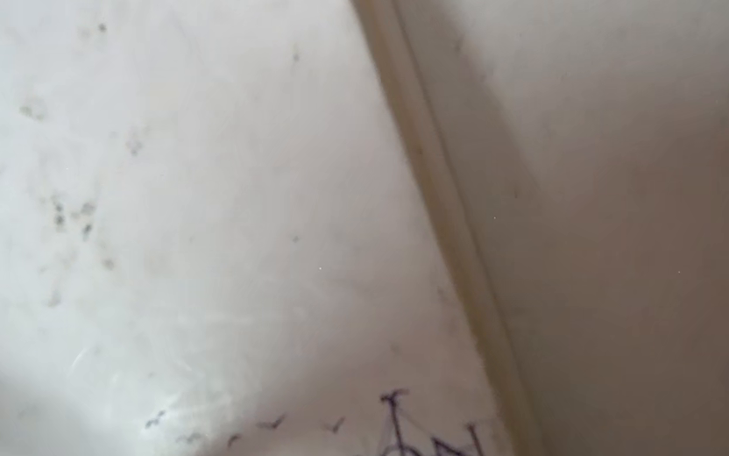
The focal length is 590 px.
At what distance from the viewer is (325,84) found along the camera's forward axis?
0.09m

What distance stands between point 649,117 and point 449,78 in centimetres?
3.1

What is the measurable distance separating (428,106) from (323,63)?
20 mm

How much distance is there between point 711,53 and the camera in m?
0.08

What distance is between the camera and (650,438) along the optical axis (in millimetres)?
92

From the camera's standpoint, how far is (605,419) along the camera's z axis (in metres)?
0.09

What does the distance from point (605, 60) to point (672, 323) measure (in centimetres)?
3.9

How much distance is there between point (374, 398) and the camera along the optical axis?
8.8 cm

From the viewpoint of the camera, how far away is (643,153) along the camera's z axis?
3.46 inches

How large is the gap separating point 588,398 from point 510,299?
0.02 m

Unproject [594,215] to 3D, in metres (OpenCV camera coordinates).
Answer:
(0.036, -0.002, 0.091)

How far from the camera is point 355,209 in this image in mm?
86

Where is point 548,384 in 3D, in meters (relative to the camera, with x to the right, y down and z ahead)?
(0.030, 0.024, 0.096)

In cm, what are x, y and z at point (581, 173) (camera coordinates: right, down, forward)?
(3.4, -0.8, 9.1)

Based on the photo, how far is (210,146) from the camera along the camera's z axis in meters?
0.09

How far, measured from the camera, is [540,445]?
0.315ft

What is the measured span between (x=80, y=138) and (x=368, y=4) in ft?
0.17

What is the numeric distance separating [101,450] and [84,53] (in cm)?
6.1
